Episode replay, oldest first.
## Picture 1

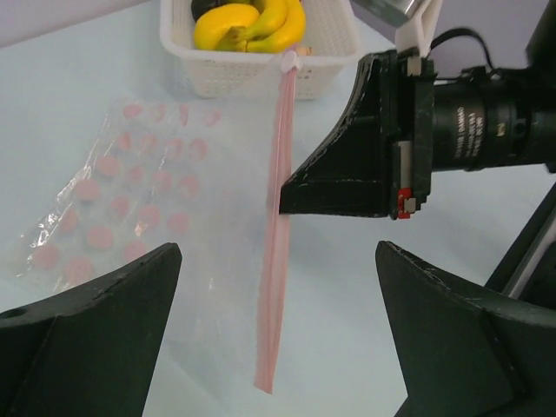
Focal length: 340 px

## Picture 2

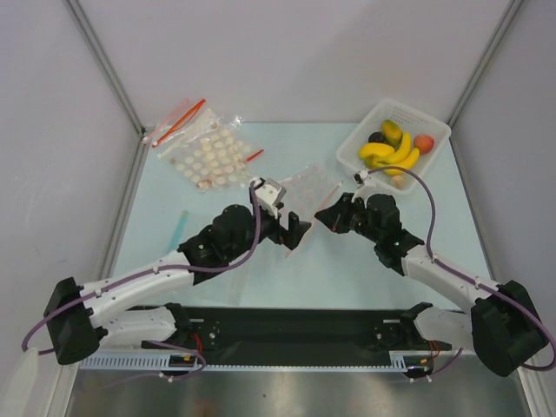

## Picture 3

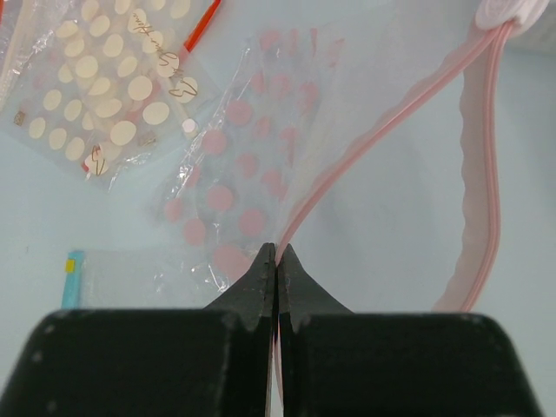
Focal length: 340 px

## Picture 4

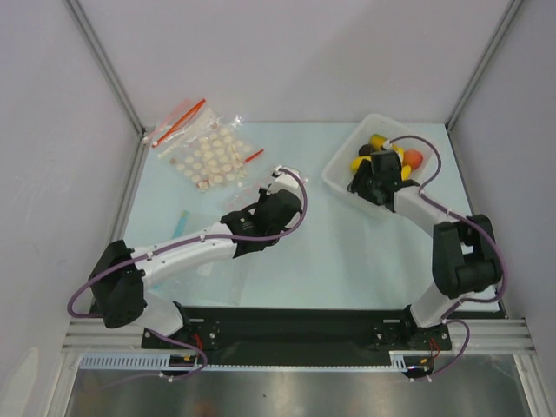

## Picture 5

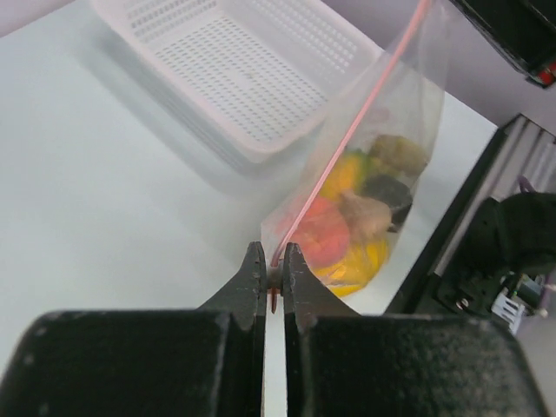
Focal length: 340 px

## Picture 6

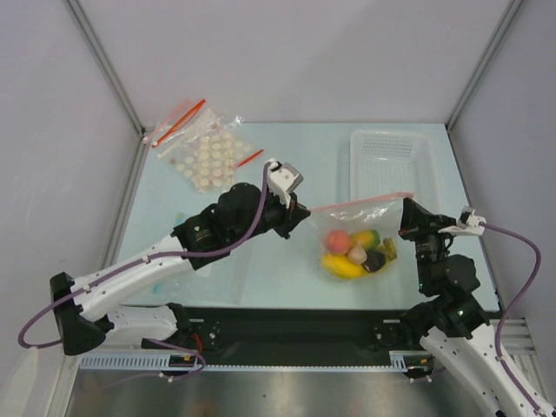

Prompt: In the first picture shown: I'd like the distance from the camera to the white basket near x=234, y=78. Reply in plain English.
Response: I'd say 45.9 cm.

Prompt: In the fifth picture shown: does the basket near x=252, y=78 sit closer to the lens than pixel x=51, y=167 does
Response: No

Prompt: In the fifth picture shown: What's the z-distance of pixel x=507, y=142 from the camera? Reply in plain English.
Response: The depth is 59.5 cm.

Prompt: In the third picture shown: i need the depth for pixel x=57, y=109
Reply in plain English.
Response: Roughly 42.8 cm from the viewpoint.

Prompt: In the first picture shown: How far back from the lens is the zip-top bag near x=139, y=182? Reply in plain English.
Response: Roughly 41.3 cm from the viewpoint.

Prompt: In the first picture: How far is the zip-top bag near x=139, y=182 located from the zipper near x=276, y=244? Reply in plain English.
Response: Close to 23.9 cm.

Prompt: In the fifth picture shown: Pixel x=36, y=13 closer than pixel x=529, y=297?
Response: No

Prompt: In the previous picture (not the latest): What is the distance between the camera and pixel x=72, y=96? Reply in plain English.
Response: Estimated at 50.1 cm.

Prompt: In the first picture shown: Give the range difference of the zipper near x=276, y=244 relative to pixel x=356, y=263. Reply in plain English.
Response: Estimated -15.6 cm.

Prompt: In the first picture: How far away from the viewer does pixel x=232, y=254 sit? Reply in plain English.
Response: Roughly 38.7 cm from the viewpoint.

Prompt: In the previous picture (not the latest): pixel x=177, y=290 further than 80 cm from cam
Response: No

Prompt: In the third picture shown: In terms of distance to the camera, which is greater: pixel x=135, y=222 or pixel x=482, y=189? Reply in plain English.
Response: Probably pixel x=135, y=222.

